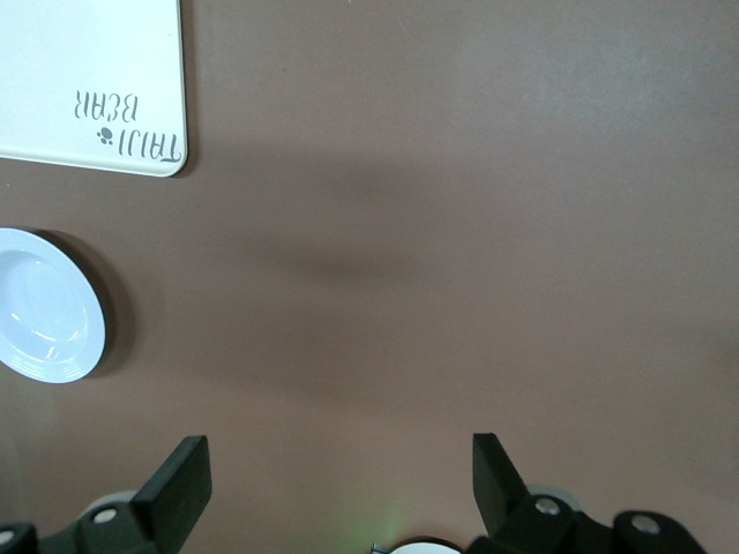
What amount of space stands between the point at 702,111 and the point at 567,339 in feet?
0.81

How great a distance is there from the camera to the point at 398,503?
0.60 m

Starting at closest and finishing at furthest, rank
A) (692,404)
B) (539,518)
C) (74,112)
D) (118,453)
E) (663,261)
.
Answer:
(539,518) → (663,261) → (692,404) → (74,112) → (118,453)

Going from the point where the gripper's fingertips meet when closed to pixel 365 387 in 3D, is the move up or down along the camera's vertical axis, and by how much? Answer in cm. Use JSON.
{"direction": "down", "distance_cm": 7.5}

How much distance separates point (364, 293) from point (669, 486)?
42.0 centimetres

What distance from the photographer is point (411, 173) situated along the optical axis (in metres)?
0.46

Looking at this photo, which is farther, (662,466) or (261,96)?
(662,466)

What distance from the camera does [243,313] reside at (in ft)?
1.82

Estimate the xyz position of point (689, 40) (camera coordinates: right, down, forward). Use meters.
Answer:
(0.271, -0.203, 0.378)

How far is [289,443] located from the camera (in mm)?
607

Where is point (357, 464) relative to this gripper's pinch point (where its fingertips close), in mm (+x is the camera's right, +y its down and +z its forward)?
(-9, 189, 431)

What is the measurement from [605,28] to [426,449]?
1.606 ft

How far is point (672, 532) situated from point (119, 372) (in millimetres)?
686

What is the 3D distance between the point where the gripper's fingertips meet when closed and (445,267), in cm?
34.0

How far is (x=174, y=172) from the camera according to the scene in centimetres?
50.6

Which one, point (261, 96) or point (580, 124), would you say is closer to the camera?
point (580, 124)

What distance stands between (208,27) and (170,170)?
0.16 metres

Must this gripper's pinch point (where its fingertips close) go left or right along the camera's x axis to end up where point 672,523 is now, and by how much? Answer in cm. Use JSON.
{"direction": "right", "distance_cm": 7.7}

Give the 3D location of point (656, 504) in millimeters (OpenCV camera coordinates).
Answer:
(337, 269, 526)

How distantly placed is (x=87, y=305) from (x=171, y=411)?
0.18m

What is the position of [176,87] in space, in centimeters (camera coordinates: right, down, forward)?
(-21.2, -20.7, 47.8)

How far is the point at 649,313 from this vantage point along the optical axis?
0.46m

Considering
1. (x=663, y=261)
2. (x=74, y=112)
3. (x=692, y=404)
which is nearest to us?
(x=663, y=261)

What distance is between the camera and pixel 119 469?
2.278 ft

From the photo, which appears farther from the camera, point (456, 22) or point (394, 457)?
point (394, 457)

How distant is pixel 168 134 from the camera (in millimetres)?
497

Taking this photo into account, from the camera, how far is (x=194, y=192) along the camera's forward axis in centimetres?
51.5
